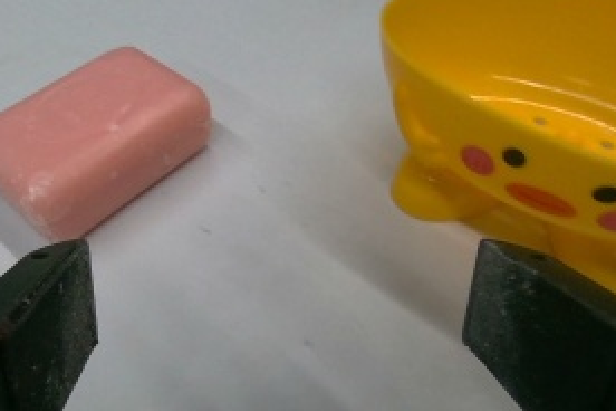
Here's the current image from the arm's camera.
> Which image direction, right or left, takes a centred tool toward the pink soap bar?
left
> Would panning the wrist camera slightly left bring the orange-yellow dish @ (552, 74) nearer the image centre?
no
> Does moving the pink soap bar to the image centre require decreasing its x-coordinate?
no
